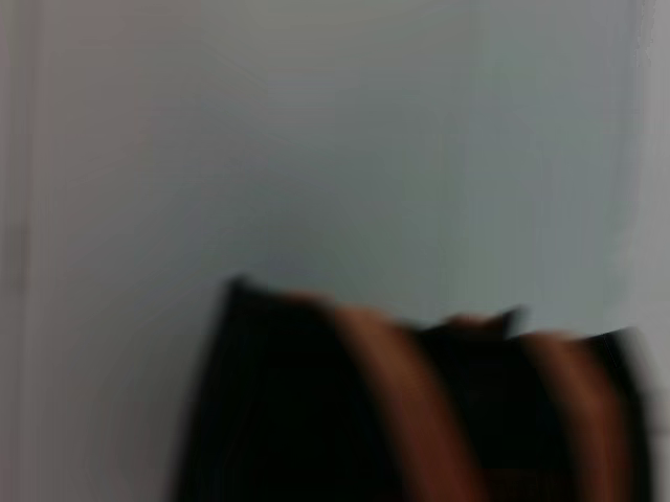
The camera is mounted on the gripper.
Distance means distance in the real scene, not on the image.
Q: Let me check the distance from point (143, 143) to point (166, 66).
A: Around 2.1 inches.
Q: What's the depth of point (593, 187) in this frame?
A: Around 35.2 inches.
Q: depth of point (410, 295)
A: Around 24.6 inches.
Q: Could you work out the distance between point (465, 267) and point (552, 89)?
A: Around 10.8 inches.
